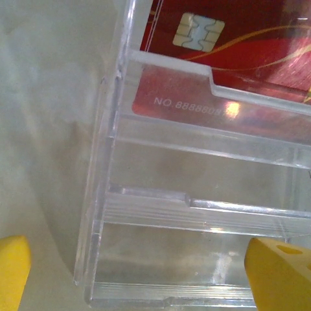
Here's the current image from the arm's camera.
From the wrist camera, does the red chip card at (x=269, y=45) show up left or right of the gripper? right
